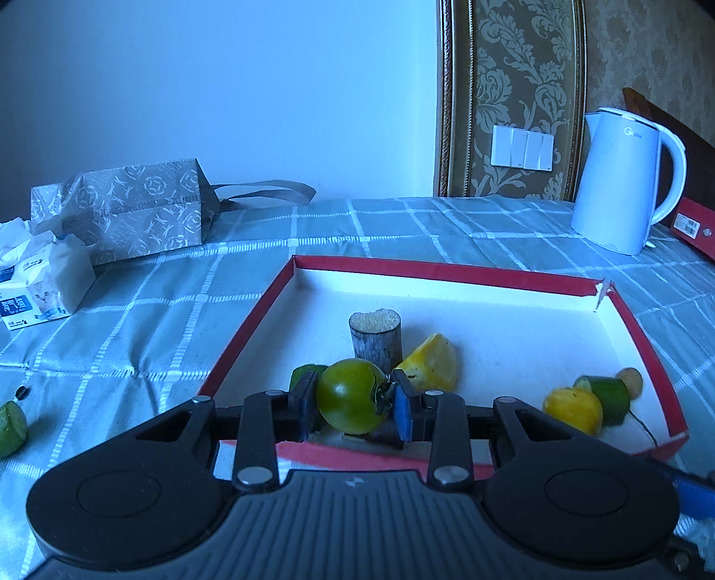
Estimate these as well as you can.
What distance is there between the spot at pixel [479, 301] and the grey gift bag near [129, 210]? Roughly 17.5 in.
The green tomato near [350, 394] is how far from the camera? Roughly 5.1 in.
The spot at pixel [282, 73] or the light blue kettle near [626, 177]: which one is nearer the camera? The light blue kettle near [626, 177].
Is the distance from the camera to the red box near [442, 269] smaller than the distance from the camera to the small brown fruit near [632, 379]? No.
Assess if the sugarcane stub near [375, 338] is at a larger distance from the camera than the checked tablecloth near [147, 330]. No.
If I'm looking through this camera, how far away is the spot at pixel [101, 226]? Roughly 14.1 in.
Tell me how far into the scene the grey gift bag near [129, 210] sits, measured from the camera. Roughly 14.6 in.
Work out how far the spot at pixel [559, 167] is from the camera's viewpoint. Roughly 25.9 in.
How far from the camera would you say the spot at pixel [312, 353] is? Roughly 9.8 in.
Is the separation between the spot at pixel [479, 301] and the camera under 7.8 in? No.
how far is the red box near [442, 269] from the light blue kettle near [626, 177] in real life Roughly 15.5 in.
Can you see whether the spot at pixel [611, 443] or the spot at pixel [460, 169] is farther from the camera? The spot at pixel [460, 169].
